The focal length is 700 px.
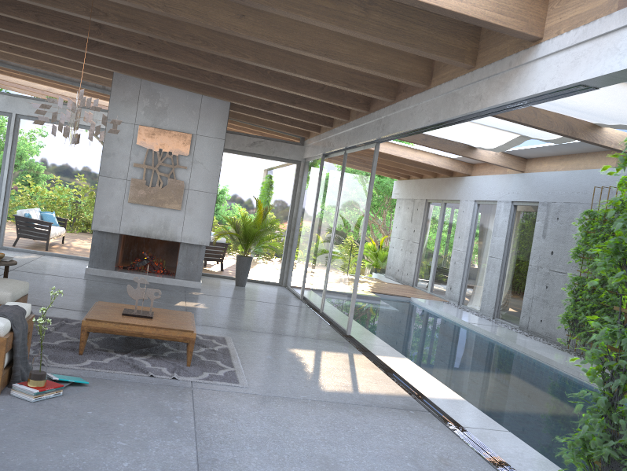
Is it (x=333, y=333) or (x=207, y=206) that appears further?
(x=207, y=206)

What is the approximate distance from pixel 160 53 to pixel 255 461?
6288 millimetres

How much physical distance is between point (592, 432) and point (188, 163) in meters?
9.51

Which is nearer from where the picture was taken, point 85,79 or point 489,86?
point 489,86

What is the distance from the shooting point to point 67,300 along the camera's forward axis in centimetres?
913

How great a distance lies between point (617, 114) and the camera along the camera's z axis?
27.9 feet

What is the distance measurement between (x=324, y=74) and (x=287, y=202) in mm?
6515

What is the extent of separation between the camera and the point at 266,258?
13.4 meters

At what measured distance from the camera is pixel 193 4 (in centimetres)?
692

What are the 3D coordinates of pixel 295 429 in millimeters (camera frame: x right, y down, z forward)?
(-139, 1451, 5210)

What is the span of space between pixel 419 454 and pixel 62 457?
2489 millimetres

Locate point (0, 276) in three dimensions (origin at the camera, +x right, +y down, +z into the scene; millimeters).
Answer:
(-4651, 607, 10286)

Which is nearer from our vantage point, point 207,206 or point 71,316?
point 71,316

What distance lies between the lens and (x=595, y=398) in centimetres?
378

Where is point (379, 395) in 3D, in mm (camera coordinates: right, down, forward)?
(631, 1526, 6642)

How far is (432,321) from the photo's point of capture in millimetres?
13210

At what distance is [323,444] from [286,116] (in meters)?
7.88

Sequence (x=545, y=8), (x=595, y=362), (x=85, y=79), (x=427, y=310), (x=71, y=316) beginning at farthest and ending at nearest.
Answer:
1. (x=427, y=310)
2. (x=85, y=79)
3. (x=71, y=316)
4. (x=545, y=8)
5. (x=595, y=362)

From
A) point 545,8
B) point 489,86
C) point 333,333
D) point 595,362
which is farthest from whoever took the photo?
point 333,333

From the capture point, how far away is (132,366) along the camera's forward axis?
6.24 m

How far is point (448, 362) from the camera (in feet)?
30.3

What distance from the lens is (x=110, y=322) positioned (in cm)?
643

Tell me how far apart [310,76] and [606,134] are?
4.52 metres
